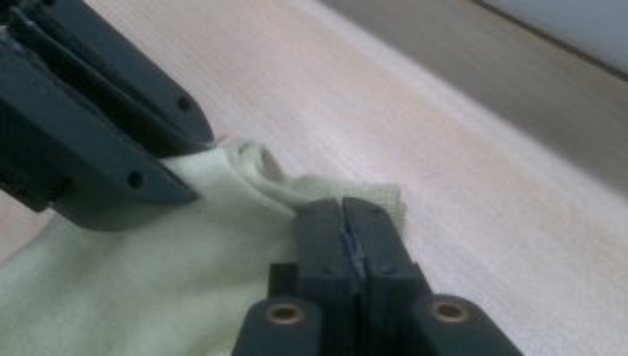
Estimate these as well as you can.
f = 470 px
The point at (174, 267) — depth? (Unit: centimeters) Answer in JSON.
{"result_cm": 9.8}

Next: depth of the point at (187, 89) minus depth of the sock near (110, 303). (Unit: centimeters) Answer in JSON.
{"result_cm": 6.8}

Estimate the distance between the camera and the point at (97, 73). (Unit: centimeters) Answer in JSON.
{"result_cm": 8.1}

From this vantage point, how far off is the point at (251, 3)? (Unit: centimeters) Answer in JSON.
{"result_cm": 18.5}

Work out which of the point at (491, 33) and the point at (560, 224) is closer to the camera. Answer in JSON.
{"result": "point at (560, 224)"}

what depth is the point at (251, 288) at
(Unit: centimeters) Answer in JSON.
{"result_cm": 10.0}

